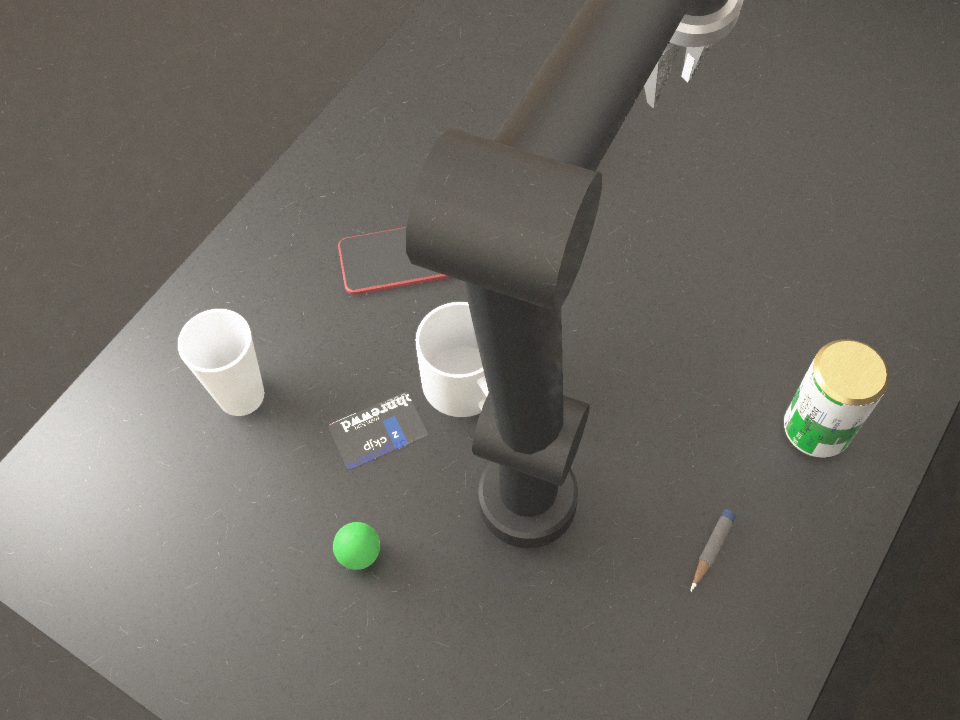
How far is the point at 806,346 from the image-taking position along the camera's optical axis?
1.08 meters

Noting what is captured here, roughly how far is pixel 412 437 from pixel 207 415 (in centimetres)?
20.8

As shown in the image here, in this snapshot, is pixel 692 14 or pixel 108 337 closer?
pixel 692 14

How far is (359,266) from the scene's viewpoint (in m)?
1.13

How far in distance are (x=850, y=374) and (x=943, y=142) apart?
1.408 feet

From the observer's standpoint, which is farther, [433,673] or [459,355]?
[459,355]

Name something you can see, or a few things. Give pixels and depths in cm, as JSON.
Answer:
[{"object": "mug", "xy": [451, 355], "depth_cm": 108.3}, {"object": "card", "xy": [377, 430], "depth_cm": 104.8}]

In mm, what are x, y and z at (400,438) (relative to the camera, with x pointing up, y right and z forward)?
(-77, -78, 1043)

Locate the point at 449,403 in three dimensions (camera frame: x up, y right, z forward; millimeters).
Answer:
(-42, -30, 1031)

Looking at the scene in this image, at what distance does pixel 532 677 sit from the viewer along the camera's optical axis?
3.056 ft

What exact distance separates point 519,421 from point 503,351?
140 mm

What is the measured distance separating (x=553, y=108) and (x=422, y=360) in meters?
0.48

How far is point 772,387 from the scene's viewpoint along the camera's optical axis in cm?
106.2

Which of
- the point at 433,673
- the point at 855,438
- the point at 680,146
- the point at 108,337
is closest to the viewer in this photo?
the point at 433,673

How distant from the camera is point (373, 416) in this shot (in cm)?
105.6

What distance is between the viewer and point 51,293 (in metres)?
2.14

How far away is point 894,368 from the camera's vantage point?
1.07 metres

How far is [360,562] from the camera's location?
3.128 ft
